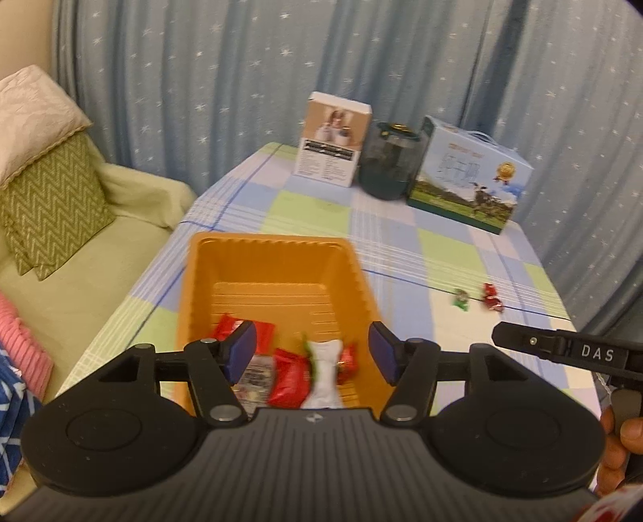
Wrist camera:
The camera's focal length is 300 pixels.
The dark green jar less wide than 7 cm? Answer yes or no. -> no
